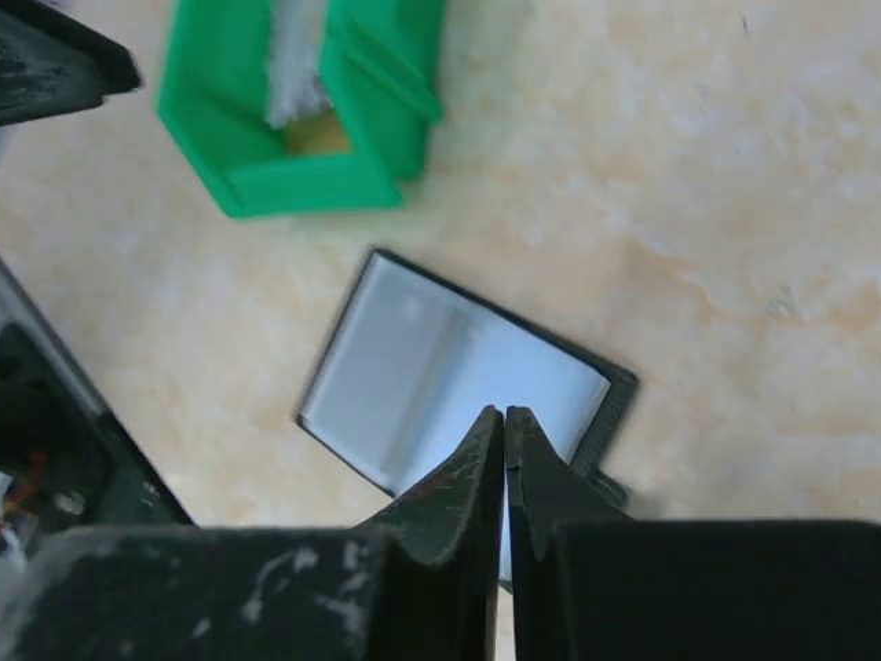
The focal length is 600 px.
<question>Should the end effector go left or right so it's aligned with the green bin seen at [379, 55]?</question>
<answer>left</answer>
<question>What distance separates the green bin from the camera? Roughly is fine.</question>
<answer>roughly 26 cm</answer>
